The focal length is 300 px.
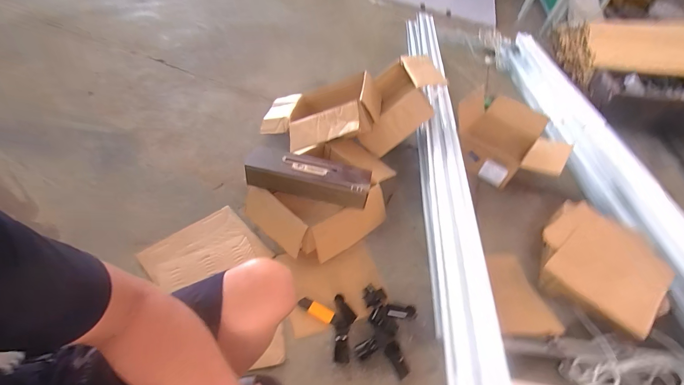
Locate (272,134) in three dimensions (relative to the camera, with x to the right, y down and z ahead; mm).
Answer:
(-295, -247, 1294)

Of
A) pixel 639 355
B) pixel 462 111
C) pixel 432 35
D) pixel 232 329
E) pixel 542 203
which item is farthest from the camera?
pixel 432 35

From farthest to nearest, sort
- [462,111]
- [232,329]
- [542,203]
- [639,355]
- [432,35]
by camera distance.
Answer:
[432,35] > [462,111] > [542,203] > [639,355] > [232,329]

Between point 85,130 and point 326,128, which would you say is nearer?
point 326,128

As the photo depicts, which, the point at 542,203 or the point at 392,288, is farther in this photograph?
the point at 542,203

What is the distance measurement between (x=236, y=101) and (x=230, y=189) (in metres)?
0.534

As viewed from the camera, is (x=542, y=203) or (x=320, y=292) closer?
(x=320, y=292)

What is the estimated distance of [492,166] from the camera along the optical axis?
129.1 centimetres

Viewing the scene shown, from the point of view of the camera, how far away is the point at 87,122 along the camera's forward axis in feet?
4.558

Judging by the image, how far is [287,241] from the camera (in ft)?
3.090

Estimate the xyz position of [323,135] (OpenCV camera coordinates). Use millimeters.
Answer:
(-68, -210, 1119)

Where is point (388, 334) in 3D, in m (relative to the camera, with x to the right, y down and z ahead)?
(0.126, 0.383, 0.818)

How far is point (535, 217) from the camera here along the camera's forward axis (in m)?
1.181

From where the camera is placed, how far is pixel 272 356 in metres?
0.761

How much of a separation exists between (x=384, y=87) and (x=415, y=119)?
1.162ft

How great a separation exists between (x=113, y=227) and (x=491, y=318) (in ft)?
3.836

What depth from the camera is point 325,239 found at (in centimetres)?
94.0

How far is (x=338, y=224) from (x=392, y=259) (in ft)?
0.787

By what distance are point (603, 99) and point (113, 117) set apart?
117.45 inches

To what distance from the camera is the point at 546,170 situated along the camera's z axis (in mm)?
1228

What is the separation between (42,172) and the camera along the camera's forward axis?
41.89 inches

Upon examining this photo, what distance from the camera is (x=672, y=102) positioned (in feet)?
6.098

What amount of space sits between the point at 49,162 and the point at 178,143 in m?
0.431
